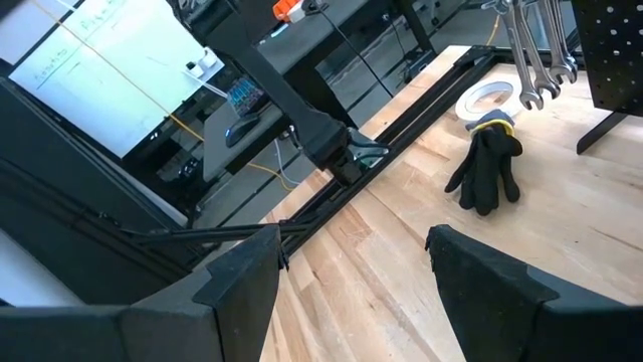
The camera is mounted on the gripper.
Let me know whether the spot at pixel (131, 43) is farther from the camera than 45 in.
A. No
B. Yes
B.
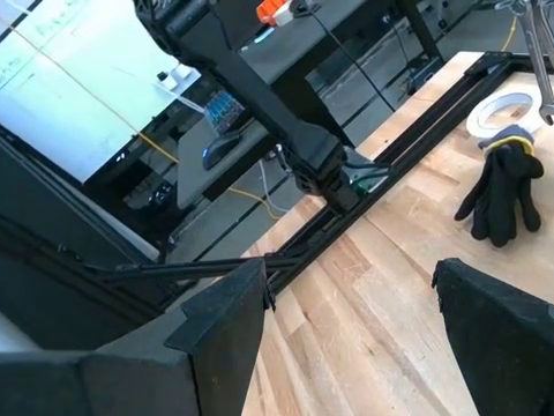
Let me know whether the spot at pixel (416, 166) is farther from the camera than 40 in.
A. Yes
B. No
B.
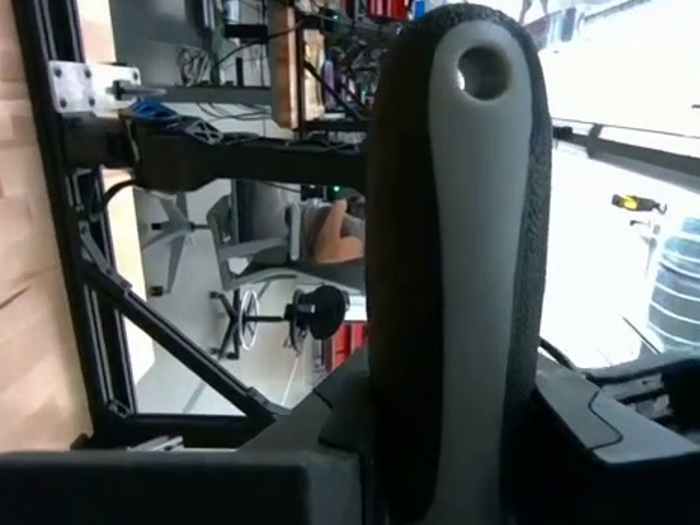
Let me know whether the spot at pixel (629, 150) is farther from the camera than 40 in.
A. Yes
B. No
A.
